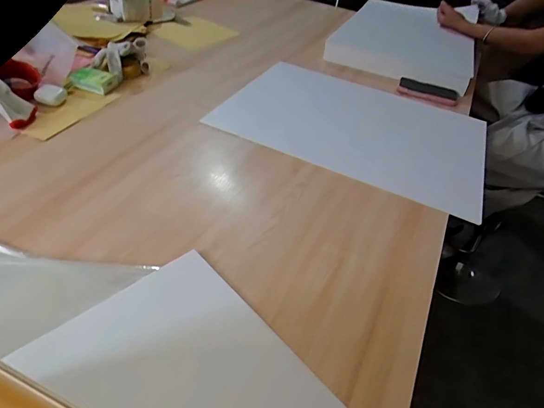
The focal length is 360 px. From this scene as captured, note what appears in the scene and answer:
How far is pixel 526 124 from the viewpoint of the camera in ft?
3.369

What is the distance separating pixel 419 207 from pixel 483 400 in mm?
956

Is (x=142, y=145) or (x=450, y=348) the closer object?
(x=142, y=145)

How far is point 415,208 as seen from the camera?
582mm

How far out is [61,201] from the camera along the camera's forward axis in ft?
1.787

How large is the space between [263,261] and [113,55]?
62.8 cm

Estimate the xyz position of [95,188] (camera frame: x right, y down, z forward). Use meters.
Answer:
(-0.286, -0.026, 0.579)

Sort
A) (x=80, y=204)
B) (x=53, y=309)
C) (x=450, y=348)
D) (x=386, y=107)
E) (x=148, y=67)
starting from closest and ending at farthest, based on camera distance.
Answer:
1. (x=53, y=309)
2. (x=80, y=204)
3. (x=148, y=67)
4. (x=386, y=107)
5. (x=450, y=348)

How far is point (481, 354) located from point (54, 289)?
1.405 meters

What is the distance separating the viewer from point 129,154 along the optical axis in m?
0.634

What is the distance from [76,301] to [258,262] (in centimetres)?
22.1

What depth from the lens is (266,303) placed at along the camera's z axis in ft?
1.475

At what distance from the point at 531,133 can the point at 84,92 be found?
1157mm

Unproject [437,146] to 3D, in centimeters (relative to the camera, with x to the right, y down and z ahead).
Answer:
(49.0, -17.0, 106.0)

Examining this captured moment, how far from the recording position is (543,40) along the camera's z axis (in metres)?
0.995

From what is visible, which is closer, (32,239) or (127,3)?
(32,239)

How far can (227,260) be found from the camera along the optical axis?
48.0 cm

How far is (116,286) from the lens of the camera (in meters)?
0.428

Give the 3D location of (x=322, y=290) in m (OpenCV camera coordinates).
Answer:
(0.068, 0.116, 0.480)

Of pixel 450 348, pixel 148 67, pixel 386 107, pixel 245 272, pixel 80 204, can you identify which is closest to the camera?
pixel 245 272

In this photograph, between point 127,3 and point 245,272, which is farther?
point 127,3

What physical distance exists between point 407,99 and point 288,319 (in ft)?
2.402

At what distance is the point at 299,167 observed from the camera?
64.3 centimetres
